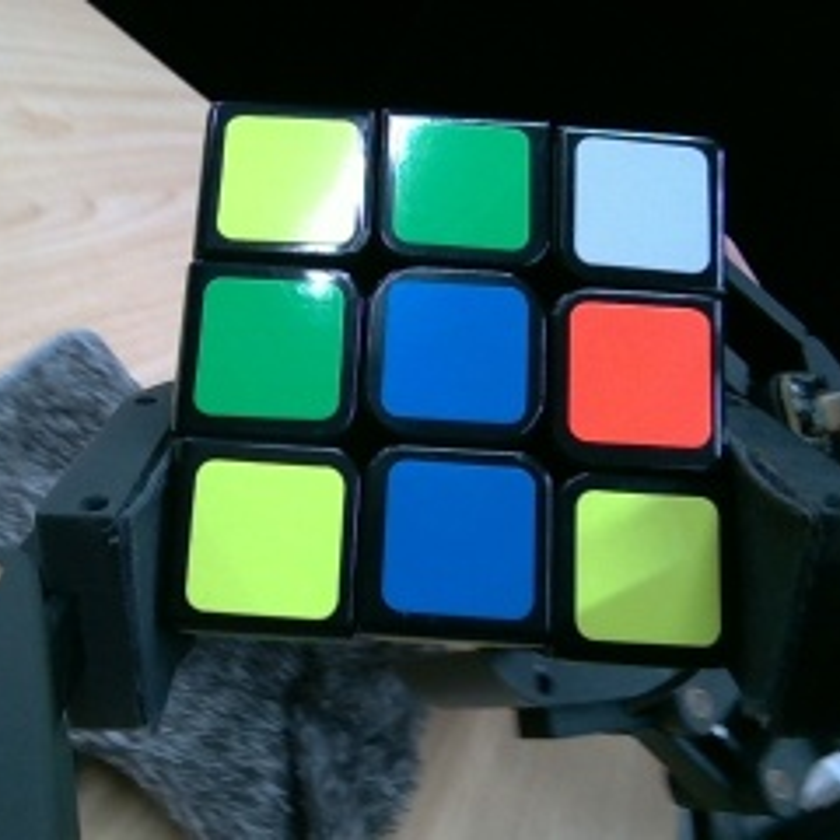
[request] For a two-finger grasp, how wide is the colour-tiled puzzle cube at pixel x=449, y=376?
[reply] Roughly 2.4 inches.
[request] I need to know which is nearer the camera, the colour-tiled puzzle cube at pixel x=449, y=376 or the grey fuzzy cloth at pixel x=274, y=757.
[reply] The nearer one is the colour-tiled puzzle cube.
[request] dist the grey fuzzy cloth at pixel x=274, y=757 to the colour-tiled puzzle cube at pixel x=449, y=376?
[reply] Approximately 5.2 inches.
